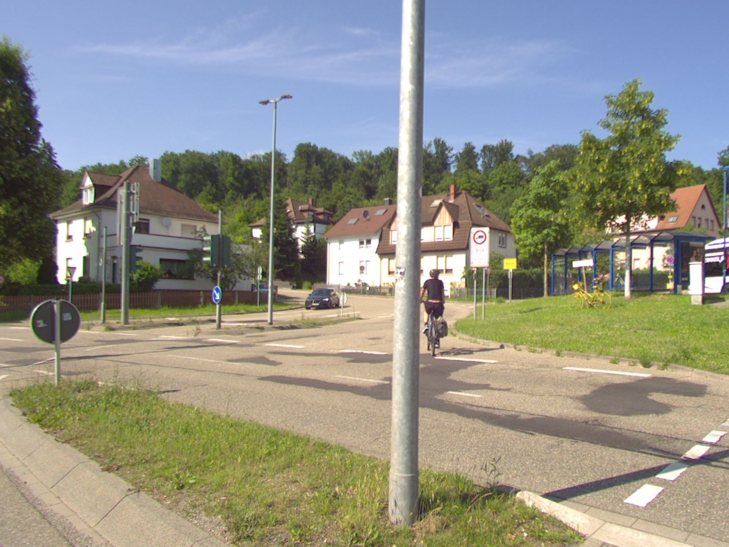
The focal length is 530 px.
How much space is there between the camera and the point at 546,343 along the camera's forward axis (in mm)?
11765

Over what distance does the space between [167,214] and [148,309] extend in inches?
516

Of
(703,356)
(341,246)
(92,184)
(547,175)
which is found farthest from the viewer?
(341,246)

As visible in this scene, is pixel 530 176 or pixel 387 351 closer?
pixel 387 351

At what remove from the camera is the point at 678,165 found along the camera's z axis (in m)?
18.9

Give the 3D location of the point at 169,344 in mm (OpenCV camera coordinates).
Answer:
(-5666, 2023, 16061)

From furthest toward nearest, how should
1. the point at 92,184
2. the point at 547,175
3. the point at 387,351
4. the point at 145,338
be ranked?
1. the point at 92,184
2. the point at 547,175
3. the point at 145,338
4. the point at 387,351

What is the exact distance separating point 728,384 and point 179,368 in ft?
30.6

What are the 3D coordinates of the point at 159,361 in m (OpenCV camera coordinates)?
(-4.44, 1.87, 11.98)

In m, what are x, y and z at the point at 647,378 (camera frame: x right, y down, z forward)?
(4.24, 1.53, 7.62)

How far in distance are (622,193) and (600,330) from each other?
9130mm

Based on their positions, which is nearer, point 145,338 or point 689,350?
point 689,350

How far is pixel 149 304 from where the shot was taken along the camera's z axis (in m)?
35.7

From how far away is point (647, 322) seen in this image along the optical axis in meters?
13.1

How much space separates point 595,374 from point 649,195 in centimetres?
1317

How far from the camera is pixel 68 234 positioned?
47151mm

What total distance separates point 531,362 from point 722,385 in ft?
10.9

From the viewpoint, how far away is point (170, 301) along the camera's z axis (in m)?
41.2

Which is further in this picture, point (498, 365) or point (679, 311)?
point (679, 311)

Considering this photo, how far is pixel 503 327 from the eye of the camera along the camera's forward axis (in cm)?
1547

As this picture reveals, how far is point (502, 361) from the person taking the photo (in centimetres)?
1005

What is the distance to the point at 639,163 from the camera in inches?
726

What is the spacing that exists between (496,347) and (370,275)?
48.3m
